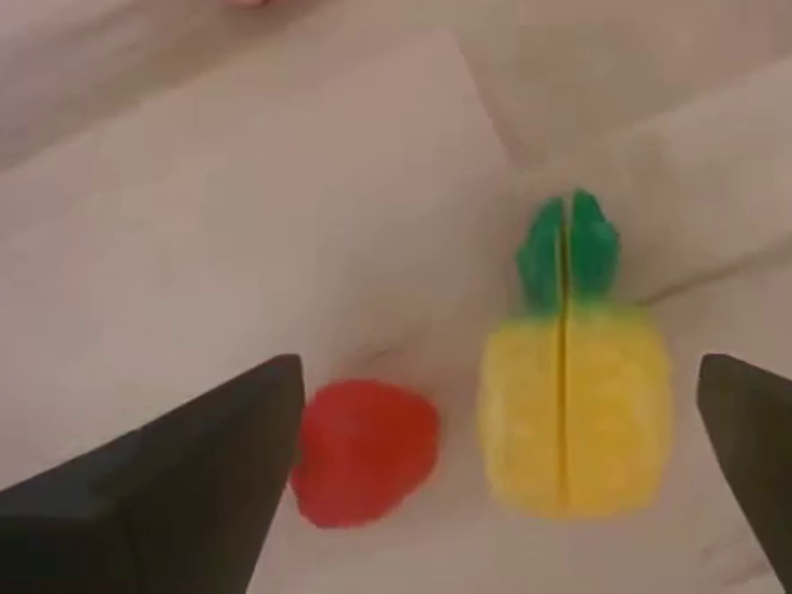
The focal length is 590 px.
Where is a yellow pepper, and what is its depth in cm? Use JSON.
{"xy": [578, 394], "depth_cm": 13.1}
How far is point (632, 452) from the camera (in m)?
0.131
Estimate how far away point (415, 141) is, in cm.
17.1
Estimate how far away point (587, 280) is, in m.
0.145
